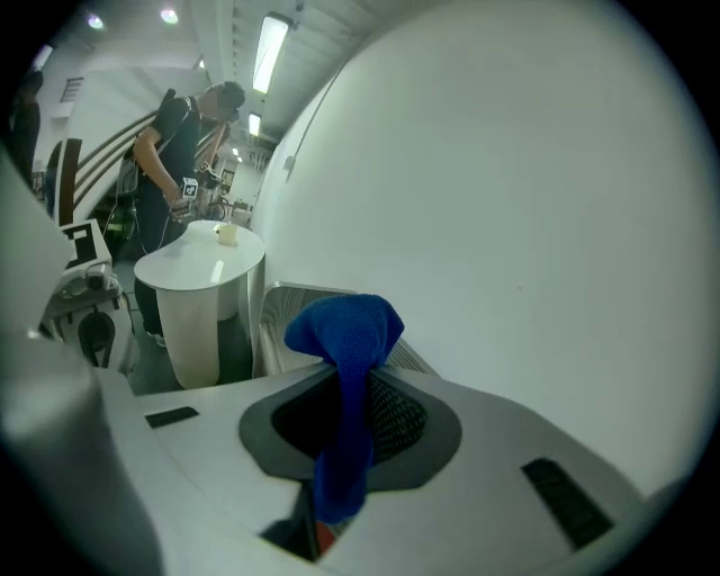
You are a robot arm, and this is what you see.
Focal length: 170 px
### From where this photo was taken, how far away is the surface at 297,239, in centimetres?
It's roughly 56.5 cm from the lens.

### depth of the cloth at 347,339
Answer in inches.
4.0 in from the camera.

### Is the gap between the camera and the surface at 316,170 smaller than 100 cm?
Yes.

